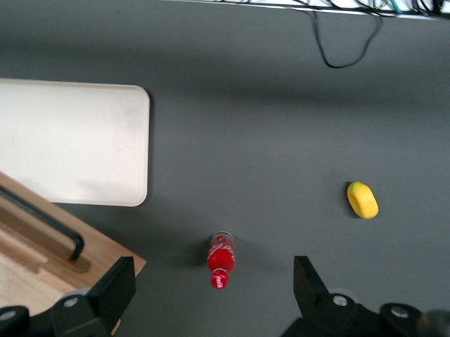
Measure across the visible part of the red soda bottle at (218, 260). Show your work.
True span ≈ 5.2 cm
Endpoints: (207, 260), (234, 260)
Span in pixels = 234 - 207 = 27 px
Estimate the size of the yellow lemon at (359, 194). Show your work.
True span ≈ 8.4 cm
Endpoints: (353, 182), (371, 218)
Span in pixels = √((371 - 353)² + (218 - 182)²) = 40 px
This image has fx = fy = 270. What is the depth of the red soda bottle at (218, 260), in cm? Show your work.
Depth = focal length × true span / span in pixels = 270 × 5.2 / 27 = 52.0 cm
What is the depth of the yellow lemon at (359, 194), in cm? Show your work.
Depth = focal length × true span / span in pixels = 270 × 8.4 / 40 = 56.7 cm
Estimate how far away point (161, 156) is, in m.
0.611
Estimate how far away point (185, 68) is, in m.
0.593
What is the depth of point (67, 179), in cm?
61.5
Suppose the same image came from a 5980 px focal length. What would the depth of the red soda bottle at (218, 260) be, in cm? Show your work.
Depth = focal length × true span / span in pixels = 5980 × 5.2 / 27 = 1151.7 cm
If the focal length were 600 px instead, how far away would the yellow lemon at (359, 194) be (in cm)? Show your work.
Depth = focal length × true span / span in pixels = 600 × 8.4 / 40 = 126.0 cm
